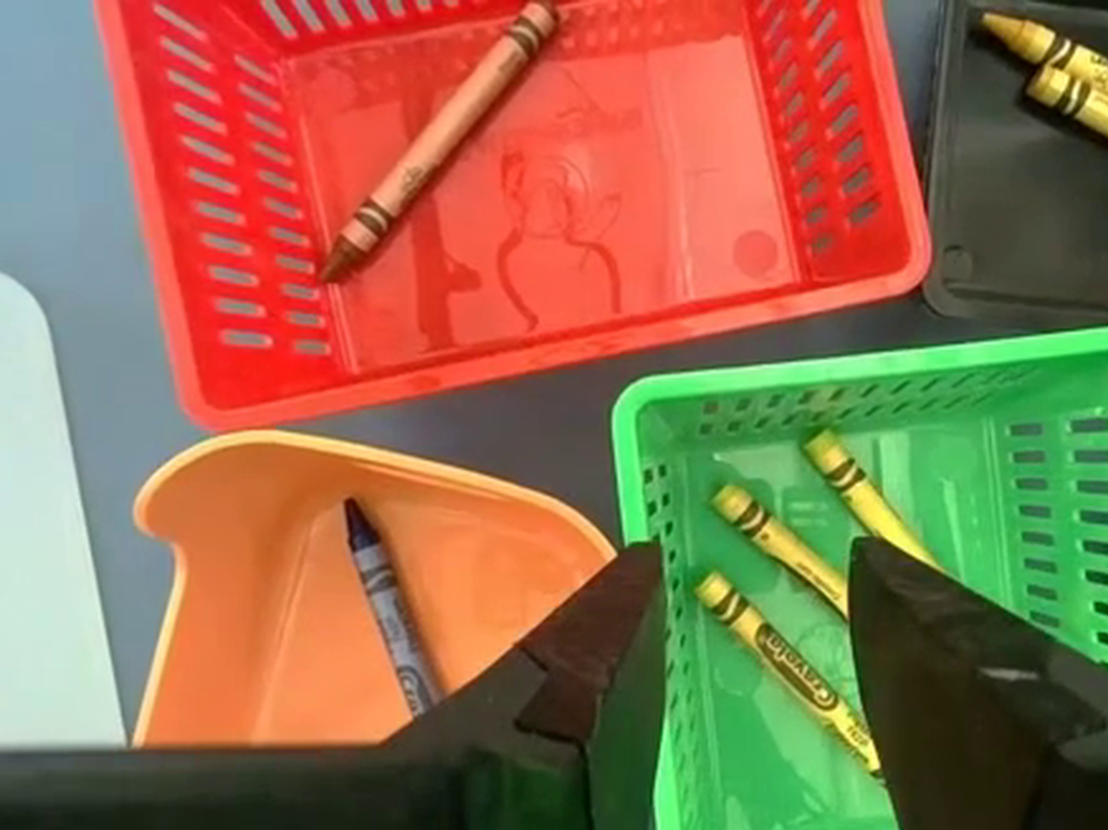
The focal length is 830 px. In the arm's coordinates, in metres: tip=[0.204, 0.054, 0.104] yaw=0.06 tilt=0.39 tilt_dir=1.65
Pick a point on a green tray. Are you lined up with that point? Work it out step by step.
Green tray: at (934, 507)
Where the gripper would land: (719, 532)
Error right in the picture ≈ 0.058 m
Error up in the picture ≈ 0.007 m
Picture right, in the arm's axes = (cos(yaw), sin(yaw)) = (cos(0.06), sin(0.06)) = (0.998, 0.060)
Picture up, in the arm's axes = (-sin(yaw), cos(yaw)) = (-0.060, 0.998)
Move = error right * picture right + error up * picture up = 0.058 * (0.998, 0.060) + 0.007 * (-0.060, 0.998) = (0.057, 0.010) m
Goal = tip + move = (0.204, 0.054) + (0.057, 0.010) = (0.261, 0.064) m
Distance to move = sqrt(0.057^2 + 0.010^2) = 0.058 m
Lined up (within 0.02 m)? 0.058 >= 0.02, so no
